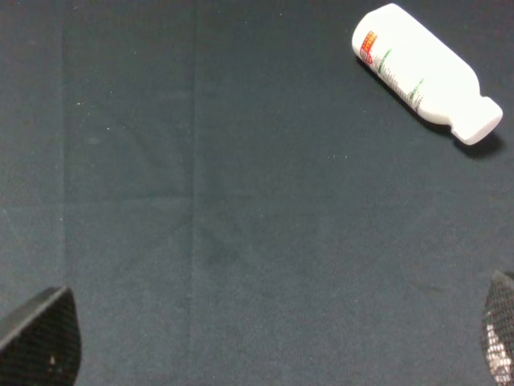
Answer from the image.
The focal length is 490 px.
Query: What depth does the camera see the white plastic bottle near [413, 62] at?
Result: Roughly 43.6 centimetres.
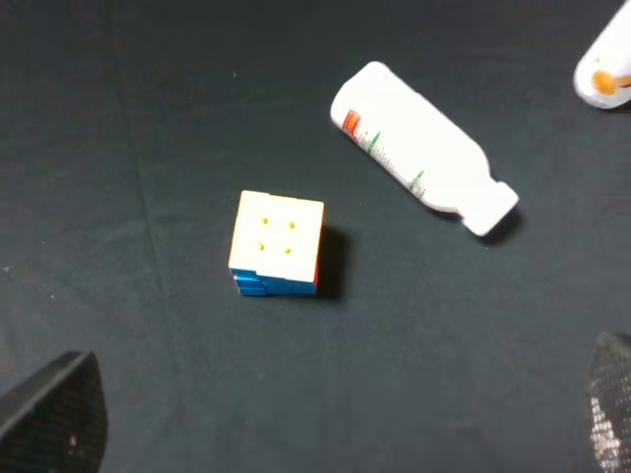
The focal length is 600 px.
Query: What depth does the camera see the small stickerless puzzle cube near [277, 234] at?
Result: Roughly 39.0 centimetres.
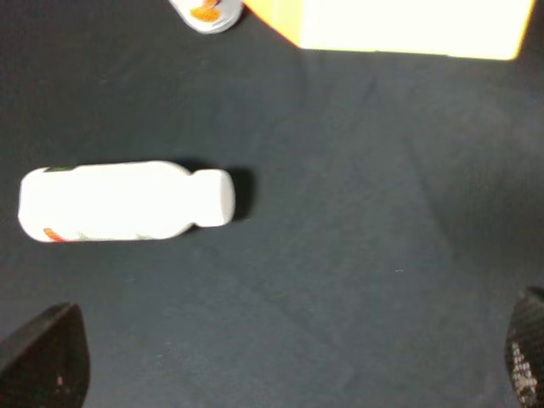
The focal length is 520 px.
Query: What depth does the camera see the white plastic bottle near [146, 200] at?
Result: Roughly 36.7 centimetres.
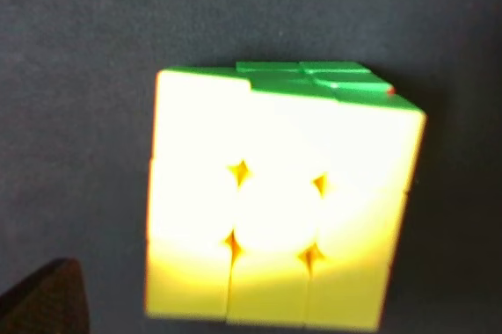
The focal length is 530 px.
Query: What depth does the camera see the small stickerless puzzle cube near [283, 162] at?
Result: Roughly 11.7 centimetres.
